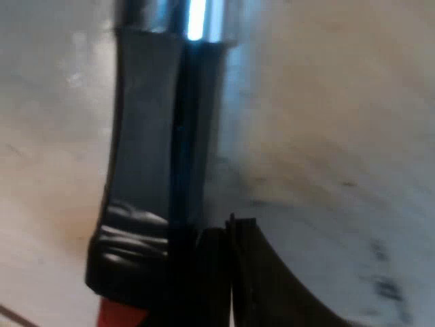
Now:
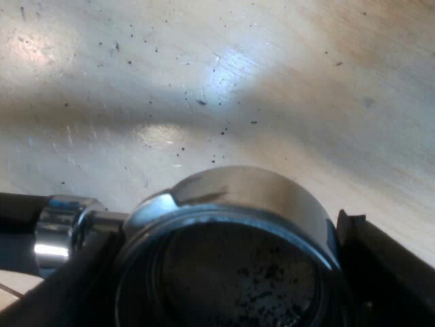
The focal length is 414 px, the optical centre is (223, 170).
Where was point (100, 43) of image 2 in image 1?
out of view
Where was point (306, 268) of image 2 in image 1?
out of view
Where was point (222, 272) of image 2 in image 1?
out of view
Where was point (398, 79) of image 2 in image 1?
out of view
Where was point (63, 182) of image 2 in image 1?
out of view
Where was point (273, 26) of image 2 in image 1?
out of view
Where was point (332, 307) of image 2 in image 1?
out of view
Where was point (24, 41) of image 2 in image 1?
out of view
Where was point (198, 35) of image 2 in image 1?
out of view
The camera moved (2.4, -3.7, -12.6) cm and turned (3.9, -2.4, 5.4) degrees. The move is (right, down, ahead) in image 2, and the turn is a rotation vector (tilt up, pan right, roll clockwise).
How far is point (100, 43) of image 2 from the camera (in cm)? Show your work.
In image 1: out of view, so can't triangulate
Depth ~ 21.8 cm
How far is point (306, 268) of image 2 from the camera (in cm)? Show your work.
In image 1: out of view, so can't triangulate
Depth ~ 12.0 cm
